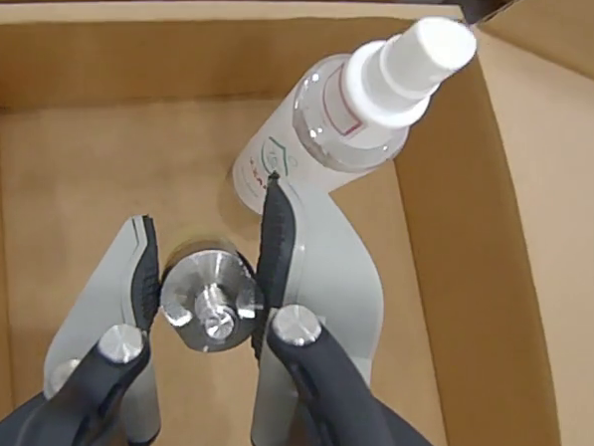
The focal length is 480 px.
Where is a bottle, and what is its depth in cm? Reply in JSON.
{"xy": [342, 122], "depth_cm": 13.9}
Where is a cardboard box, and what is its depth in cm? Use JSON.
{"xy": [554, 232], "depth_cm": 20.5}
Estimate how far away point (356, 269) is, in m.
0.100
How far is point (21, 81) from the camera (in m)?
0.202
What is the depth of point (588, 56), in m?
0.249
